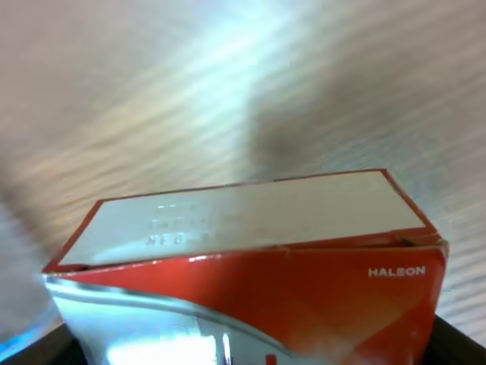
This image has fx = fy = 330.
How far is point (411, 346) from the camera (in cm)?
6.1
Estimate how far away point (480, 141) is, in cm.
16.6
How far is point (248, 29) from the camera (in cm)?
16.0
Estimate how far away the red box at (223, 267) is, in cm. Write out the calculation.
Real size ≈ 7.3 cm
Edge pixels: (46, 267), (444, 267)
Size in pixels = 444 − 46 = 398 px
Distance = focal length × real size / size in pixels = 330 × 7.3 / 398 = 6.1 cm
